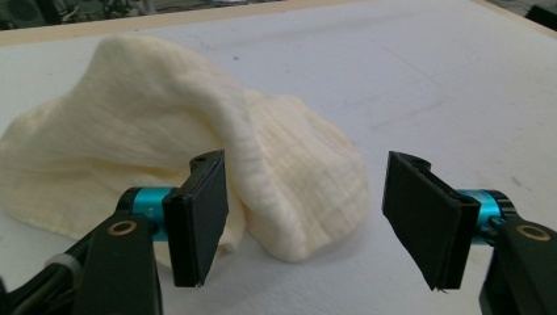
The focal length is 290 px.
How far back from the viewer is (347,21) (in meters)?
0.41

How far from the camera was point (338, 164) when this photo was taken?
0.19 metres

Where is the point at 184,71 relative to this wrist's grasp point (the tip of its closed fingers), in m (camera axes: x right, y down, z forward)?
(-0.050, -0.045, 0.010)

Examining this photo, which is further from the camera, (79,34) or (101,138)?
(79,34)

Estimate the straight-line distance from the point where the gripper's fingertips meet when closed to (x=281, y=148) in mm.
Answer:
79

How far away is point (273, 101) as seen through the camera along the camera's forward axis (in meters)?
0.22

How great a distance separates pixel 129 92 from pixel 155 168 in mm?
46

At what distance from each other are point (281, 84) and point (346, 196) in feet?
0.51

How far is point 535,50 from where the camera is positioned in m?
0.43

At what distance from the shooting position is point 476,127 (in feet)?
0.92

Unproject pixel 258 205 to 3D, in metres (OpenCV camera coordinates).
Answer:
(-0.011, 0.025, 0.152)

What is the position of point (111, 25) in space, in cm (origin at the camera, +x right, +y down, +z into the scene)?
(-19.5, -15.4, 32.9)

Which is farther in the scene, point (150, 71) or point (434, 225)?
point (150, 71)

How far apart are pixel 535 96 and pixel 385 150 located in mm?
242

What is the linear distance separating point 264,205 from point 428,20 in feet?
1.53

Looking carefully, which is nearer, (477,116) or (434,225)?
(434,225)

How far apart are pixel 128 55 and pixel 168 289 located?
0.12 meters

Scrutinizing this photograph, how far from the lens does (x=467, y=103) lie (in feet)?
1.02

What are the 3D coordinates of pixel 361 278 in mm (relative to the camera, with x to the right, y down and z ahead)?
(49, 72, 168)

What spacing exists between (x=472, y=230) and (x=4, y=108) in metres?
0.31

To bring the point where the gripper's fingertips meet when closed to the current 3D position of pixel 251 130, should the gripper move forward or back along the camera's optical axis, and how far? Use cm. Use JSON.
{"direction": "forward", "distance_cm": 3.0}

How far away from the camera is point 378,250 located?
182 mm

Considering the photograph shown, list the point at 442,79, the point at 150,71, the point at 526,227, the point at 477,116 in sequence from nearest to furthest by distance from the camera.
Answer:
the point at 526,227, the point at 150,71, the point at 477,116, the point at 442,79

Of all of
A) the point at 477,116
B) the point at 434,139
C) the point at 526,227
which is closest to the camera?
the point at 526,227

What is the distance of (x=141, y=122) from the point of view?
0.14m

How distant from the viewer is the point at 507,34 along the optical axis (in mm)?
458

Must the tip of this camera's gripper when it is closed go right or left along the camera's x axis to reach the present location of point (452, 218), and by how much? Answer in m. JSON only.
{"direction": "right", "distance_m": 0.033}
